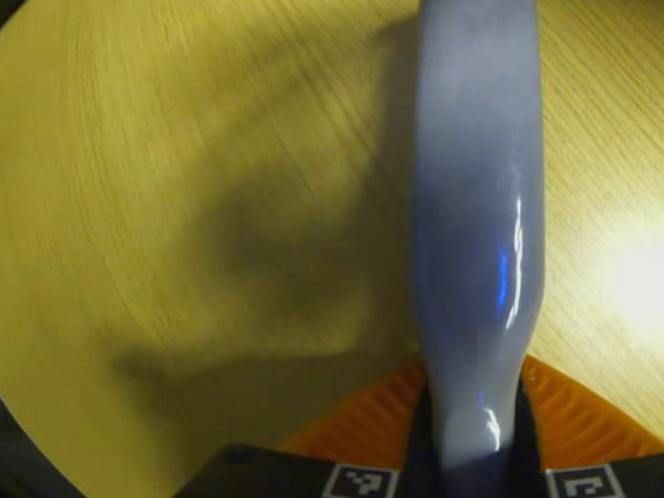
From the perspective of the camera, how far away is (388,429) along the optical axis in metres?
0.102

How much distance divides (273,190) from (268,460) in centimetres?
11.4

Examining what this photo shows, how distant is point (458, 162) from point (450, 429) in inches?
3.07

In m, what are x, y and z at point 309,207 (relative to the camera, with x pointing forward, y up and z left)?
(0.161, 0.018, 0.009)

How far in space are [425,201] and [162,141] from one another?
142 millimetres

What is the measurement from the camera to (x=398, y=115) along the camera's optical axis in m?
0.152

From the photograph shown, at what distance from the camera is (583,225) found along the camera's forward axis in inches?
5.18

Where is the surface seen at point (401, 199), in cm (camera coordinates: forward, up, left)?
(15.2, 2.1, -2.6)

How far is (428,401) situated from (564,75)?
146mm

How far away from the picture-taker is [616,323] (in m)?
0.128

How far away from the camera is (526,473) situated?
0.075m

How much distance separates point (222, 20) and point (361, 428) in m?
0.203

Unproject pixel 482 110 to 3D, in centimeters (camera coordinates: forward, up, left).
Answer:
(9.2, 3.9, -3.6)

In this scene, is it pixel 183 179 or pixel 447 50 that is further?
pixel 183 179

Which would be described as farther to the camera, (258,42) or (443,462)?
(258,42)

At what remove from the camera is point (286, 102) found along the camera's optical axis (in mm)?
165

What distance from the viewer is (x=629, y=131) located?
12.5 centimetres

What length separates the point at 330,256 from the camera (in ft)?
0.521

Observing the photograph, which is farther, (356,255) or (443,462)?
(356,255)

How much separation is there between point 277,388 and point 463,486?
0.301 feet

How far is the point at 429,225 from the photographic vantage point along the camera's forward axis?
10.0 cm
